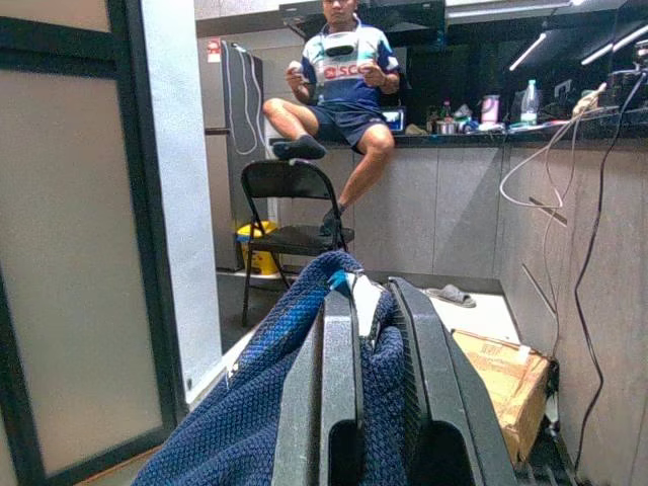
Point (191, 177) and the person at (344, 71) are 42.9 inches apart.
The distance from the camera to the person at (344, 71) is 74.4 inches.
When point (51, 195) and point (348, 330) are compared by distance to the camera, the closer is point (348, 330).
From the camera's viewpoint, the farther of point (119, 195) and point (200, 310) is point (200, 310).
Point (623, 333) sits 26.9 inches from the camera.
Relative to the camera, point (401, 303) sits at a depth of 3.7 inches.
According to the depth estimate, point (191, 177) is 43.6 inches from the camera.
